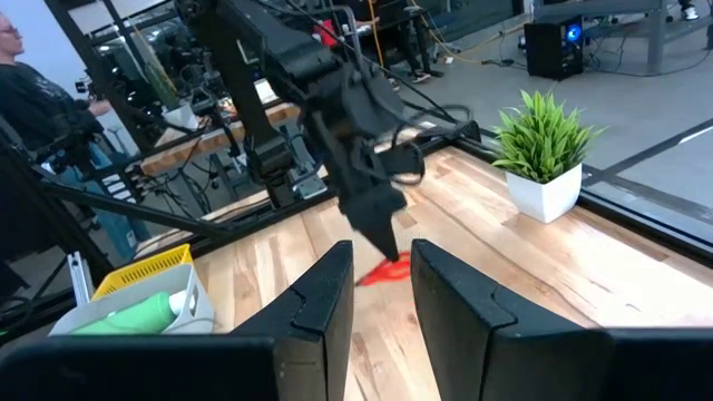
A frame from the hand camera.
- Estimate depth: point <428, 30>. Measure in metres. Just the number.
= 5.296
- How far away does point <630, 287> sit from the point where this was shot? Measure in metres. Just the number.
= 0.376
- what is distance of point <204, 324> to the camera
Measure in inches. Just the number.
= 19.1
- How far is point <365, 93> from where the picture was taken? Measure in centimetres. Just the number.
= 35.3
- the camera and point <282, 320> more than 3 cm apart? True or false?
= True
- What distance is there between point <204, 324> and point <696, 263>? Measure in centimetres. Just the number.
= 58.1
